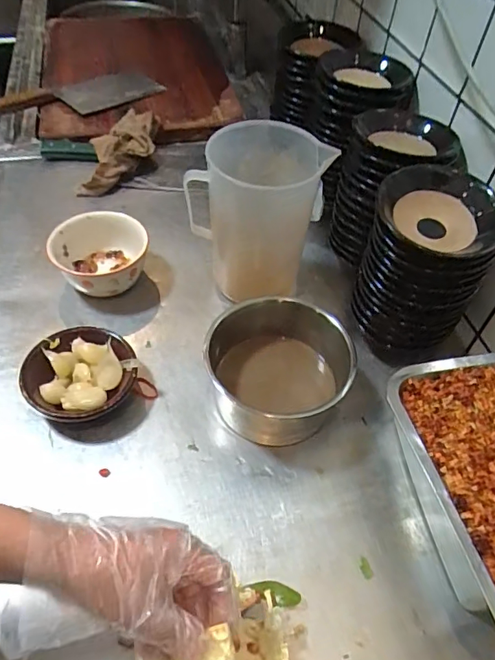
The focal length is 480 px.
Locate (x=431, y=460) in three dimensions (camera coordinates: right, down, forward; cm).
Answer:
(15.8, 11.2, 41.6)

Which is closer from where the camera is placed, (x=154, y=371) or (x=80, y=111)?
(x=154, y=371)

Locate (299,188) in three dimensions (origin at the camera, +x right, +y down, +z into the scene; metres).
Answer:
(0.054, -0.149, 0.508)

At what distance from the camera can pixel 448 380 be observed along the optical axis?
0.47m

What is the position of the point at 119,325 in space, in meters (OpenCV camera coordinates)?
(-0.167, -0.006, 0.633)

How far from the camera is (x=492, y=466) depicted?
0.41 metres

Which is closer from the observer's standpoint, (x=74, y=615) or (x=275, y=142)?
(x=74, y=615)

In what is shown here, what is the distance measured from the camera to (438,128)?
576 mm

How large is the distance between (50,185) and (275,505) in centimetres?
62.8

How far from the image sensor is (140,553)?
0.32 metres

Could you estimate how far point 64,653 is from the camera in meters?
0.40

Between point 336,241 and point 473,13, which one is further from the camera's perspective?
point 336,241

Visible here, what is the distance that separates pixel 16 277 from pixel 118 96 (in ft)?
1.57

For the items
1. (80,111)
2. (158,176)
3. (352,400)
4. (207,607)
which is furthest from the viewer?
(80,111)

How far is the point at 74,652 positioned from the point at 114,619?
13.7 centimetres

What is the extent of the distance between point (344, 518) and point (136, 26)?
138.0 centimetres

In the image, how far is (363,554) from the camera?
45.6 centimetres

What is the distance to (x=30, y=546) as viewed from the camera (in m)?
0.29

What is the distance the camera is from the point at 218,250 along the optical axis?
64.4 centimetres

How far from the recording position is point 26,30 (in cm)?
119.2

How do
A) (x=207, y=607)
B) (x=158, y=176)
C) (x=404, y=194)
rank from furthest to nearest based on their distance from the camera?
(x=158, y=176)
(x=404, y=194)
(x=207, y=607)

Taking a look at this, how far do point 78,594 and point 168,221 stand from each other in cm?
57.5

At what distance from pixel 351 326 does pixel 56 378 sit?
367mm
